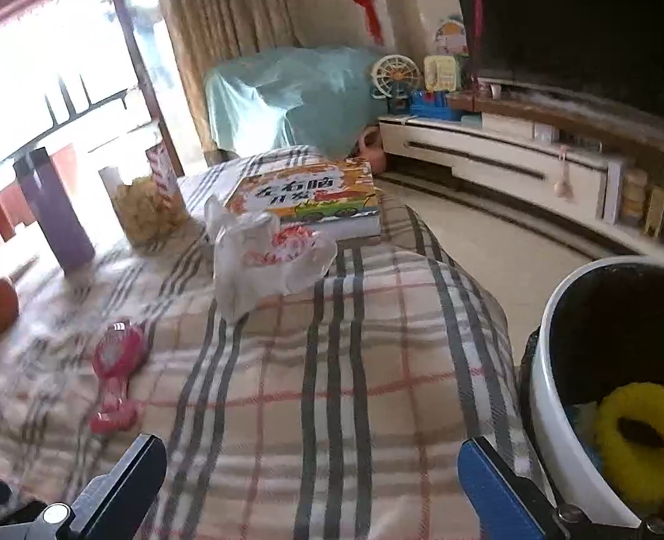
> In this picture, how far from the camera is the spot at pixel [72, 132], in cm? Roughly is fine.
280
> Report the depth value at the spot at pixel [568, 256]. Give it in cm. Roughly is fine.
106
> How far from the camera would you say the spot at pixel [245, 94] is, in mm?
1821
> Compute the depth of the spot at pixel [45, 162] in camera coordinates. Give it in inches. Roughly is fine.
15
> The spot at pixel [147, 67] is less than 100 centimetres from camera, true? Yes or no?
No
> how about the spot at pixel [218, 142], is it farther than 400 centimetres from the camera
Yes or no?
No
